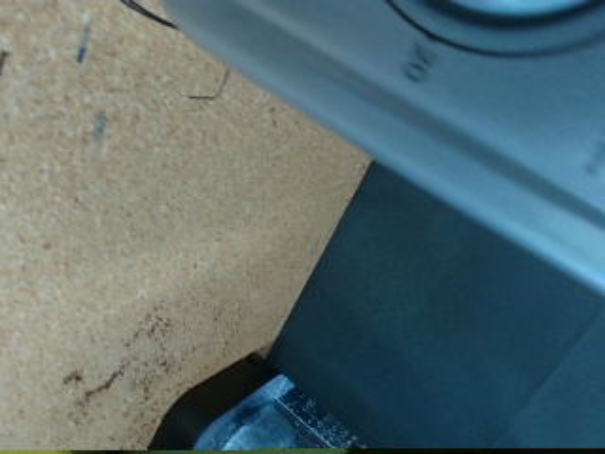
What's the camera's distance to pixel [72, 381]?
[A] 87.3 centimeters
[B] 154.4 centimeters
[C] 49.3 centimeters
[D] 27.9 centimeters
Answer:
[D]
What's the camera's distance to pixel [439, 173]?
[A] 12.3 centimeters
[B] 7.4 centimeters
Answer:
[B]
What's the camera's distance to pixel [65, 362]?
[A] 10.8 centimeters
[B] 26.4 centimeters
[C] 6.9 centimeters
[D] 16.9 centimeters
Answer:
[B]
